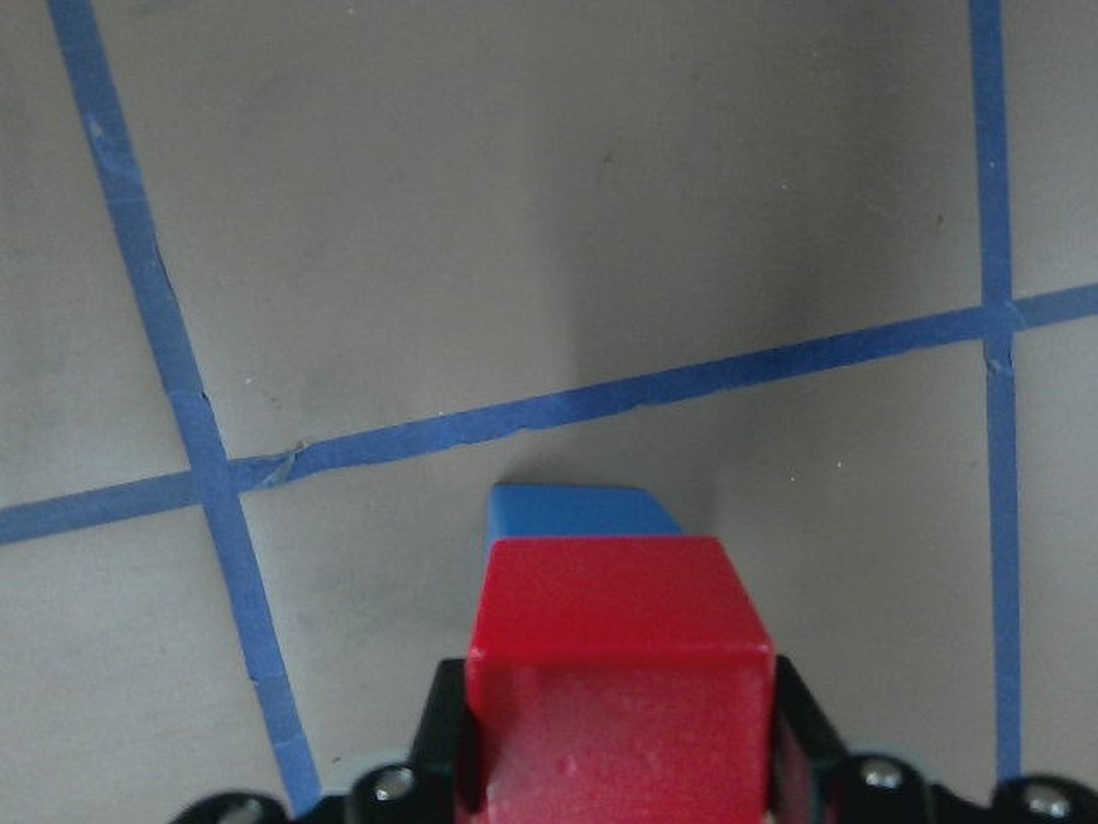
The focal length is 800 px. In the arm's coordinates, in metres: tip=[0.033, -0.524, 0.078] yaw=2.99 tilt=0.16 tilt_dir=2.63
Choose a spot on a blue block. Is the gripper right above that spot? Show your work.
Blue block: at (524, 510)
Going straight down, the gripper lands at: (611, 699)
Offset right in the picture ≈ -0.010 m
Offset up in the picture ≈ 0.022 m
Picture right, in the arm's axes = (cos(yaw), sin(yaw)) = (cos(2.99), sin(2.99)) = (-0.989, 0.151)
Picture up, in the arm's axes = (-sin(yaw), cos(yaw)) = (-0.151, -0.989)
Move = offset right × picture right + offset up × picture up = -0.010 × (-0.989, 0.151) + 0.022 × (-0.151, -0.989) = (0.007, -0.023) m
New position = tip + move = (0.033, -0.524) + (0.007, -0.023) = (0.040, -0.547) m
Distance to move = √(0.007² + (-0.023)²) = 0.024 m
Lined up (within 0.02 m)? 0.024 ≥ 0.02, so no
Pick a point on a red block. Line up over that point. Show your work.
Red block: at (620, 668)
Going straight down, the gripper lands at: (611, 699)
Offset right in the picture ≈ -0.004 m
Offset up in the picture ≈ 0.019 m
Picture right, in the arm's axes = (cos(yaw), sin(yaw)) = (cos(2.99), sin(2.99)) = (-0.989, 0.151)
Picture up, in the arm's axes = (-sin(yaw), cos(yaw)) = (-0.151, -0.989)
Move = offset right × picture right + offset up × picture up = -0.004 × (-0.989, 0.151) + 0.019 × (-0.151, -0.989) = (0.001, -0.019) m
New position = tip + move = (0.033, -0.524) + (0.001, -0.019) = (0.034, -0.543) m
Distance to move = √(0.001² + (-0.019)²) = 0.019 m
Already lined up (within 0.02 m)? 0.019 < 0.02, so yes
